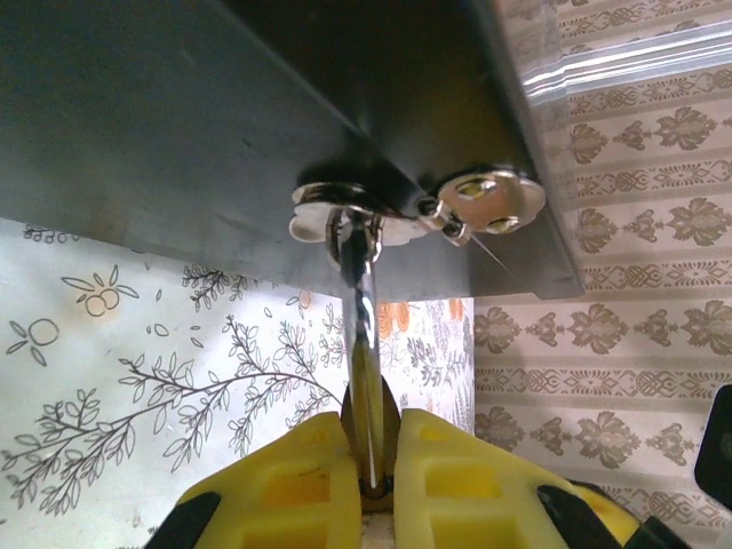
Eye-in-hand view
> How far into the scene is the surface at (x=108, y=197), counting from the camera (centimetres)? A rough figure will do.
8 centimetres.
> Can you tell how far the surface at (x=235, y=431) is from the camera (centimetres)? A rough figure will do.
15 centimetres.
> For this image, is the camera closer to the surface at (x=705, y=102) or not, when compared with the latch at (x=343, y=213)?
No.
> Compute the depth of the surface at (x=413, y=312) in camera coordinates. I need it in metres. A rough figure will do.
0.34 metres.
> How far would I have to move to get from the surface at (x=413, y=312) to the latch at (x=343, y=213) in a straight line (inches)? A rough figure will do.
11 inches.
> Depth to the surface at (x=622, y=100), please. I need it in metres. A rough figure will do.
0.67 metres.
